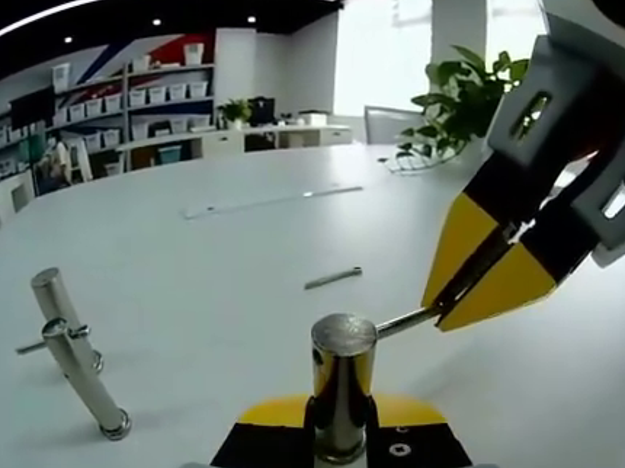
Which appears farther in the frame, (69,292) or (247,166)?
(247,166)

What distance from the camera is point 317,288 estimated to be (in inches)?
9.03

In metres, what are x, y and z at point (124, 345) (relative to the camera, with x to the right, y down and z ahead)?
(-0.122, 0.068, 0.161)

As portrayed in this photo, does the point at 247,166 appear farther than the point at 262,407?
Yes

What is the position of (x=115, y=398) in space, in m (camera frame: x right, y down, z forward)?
(-0.107, 0.084, 0.122)

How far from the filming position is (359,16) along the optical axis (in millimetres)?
3470

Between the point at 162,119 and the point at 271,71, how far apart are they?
2169 mm

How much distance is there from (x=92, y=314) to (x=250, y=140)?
3.99 metres

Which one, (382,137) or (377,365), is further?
(382,137)

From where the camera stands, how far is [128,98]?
3.90 m

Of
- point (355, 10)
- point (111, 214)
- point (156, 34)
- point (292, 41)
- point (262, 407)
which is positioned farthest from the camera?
point (292, 41)

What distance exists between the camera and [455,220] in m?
0.11

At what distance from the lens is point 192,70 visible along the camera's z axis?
14.274 feet

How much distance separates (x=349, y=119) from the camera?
4079 millimetres

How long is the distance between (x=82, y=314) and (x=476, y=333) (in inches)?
11.42

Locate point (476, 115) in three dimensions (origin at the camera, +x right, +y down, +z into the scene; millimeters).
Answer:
(384, -294, 626)

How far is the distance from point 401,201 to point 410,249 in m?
0.18

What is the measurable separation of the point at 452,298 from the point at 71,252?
15.58 inches

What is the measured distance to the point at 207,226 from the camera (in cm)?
35.5

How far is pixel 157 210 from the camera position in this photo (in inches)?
16.77

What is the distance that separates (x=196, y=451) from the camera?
102 millimetres

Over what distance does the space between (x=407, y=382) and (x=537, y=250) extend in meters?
0.10

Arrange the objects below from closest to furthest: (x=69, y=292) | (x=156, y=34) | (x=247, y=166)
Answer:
1. (x=69, y=292)
2. (x=247, y=166)
3. (x=156, y=34)
